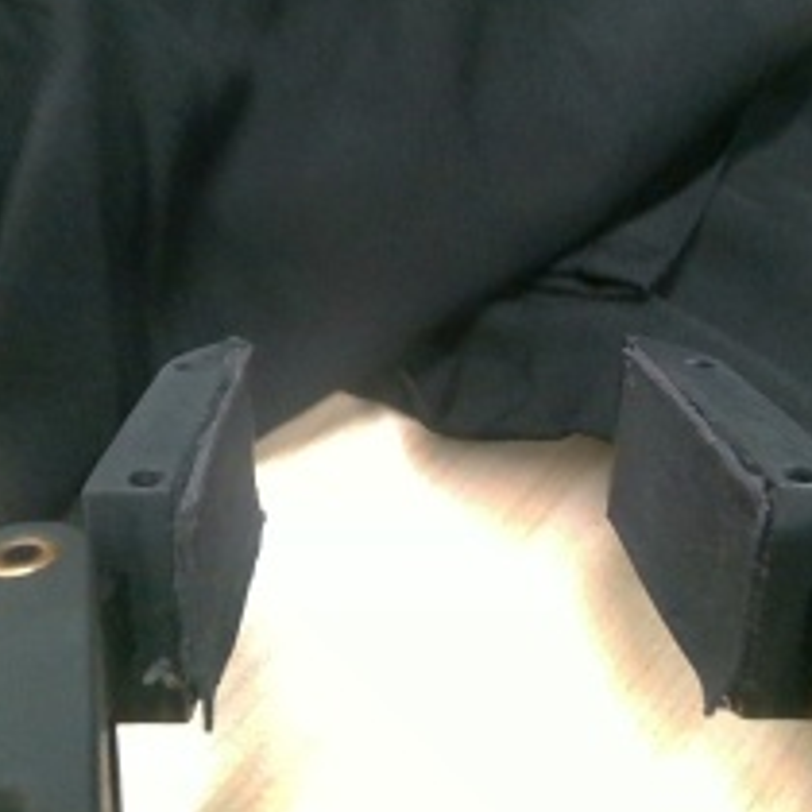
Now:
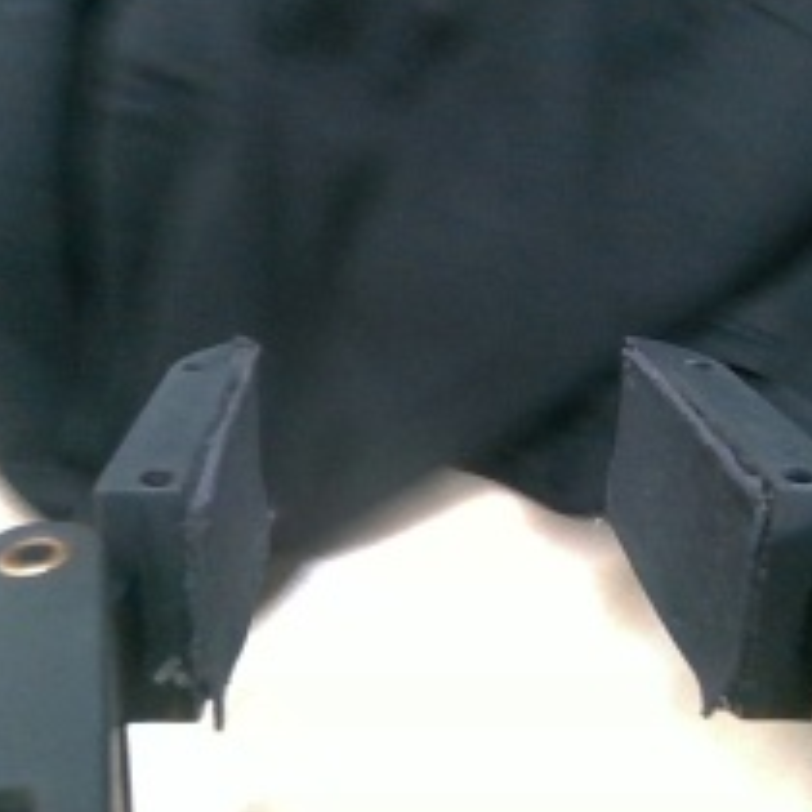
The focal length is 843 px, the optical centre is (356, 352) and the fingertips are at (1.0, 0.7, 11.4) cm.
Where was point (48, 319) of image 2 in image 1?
out of view
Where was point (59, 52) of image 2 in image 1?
out of view
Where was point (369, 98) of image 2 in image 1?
[223, 13]
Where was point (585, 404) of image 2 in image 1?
[472, 324]
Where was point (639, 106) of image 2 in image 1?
[514, 23]
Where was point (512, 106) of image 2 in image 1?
[379, 22]
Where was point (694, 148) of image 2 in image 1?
[574, 67]
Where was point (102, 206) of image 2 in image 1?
out of view
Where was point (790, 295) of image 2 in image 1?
[673, 208]
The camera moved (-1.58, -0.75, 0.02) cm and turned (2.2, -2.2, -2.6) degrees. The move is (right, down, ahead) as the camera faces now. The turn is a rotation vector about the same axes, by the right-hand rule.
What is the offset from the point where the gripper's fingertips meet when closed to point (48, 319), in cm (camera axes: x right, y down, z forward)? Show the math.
Match in image 1: out of view, so can't triangulate
Depth ~ 13.4 cm
Right of the camera = (x - centre x) * depth / focal length = (48 - 356) * 13.4 / 843 = -4.9 cm
Down from the camera = (y - centre y) * depth / focal length = (319 - 352) * 13.4 / 843 = -0.5 cm
From the fingertips = (right, down, depth) - fingertips = (-4.9, -0.5, 13.4) - (1.0, 0.7, 11.4) = (-5.9, -1.2, 2.0) cm
Between the fingers? no
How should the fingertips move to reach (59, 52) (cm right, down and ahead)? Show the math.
Match in image 1: out of view, so can't triangulate
Depth ~ 15.3 cm
Right of the camera = (x - centre x) * depth / focal length = (59 - 356) * 15.3 / 843 = -5.4 cm
Down from the camera = (y - centre y) * depth / focal length = (52 - 352) * 15.3 / 843 = -5.4 cm
From the fingertips = (right, down, depth) - fingertips = (-5.4, -5.4, 15.3) - (1.0, 0.7, 11.4) = (-6.4, -6.1, 3.9) cm
Between the fingers? no
